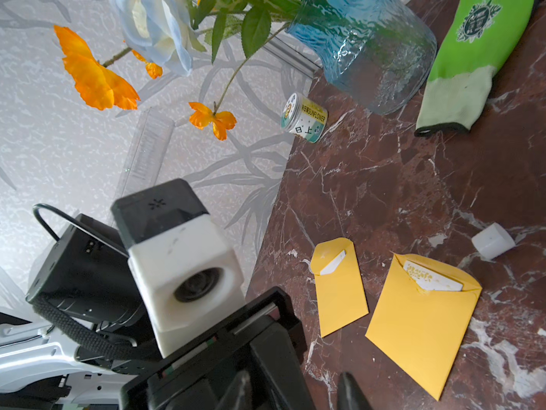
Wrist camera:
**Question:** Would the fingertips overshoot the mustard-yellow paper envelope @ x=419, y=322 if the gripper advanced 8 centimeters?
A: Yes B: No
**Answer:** B: No

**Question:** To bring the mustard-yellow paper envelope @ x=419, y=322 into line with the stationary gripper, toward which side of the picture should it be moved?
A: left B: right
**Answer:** A: left

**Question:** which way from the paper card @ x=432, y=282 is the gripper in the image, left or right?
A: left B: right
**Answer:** A: left

